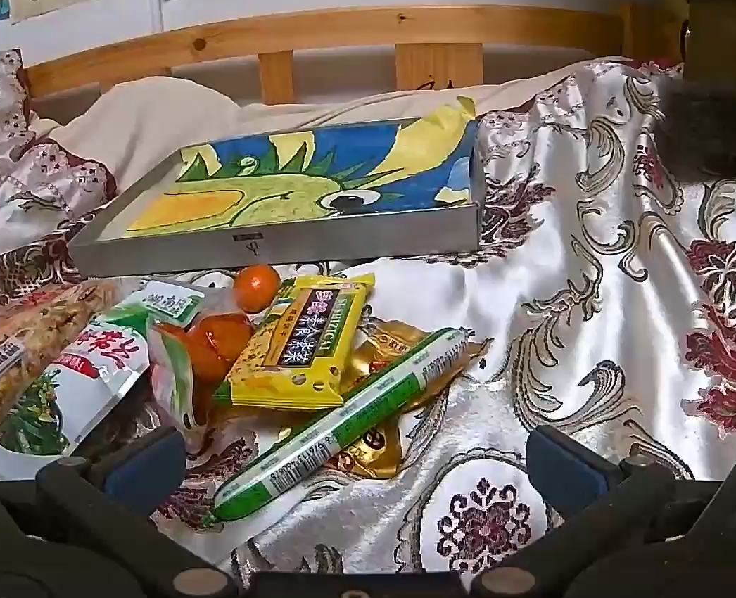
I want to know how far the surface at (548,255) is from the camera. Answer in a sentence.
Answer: The depth of the surface at (548,255) is 13.0 inches.
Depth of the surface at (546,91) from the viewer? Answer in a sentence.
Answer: The z-distance from the camera to the surface at (546,91) is 21.9 inches.
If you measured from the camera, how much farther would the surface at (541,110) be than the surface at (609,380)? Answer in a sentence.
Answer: The distance from the camera to the surface at (541,110) exceeds that to the surface at (609,380) by 11.2 inches.
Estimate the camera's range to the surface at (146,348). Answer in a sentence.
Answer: The surface at (146,348) is at a depth of 9.9 inches.
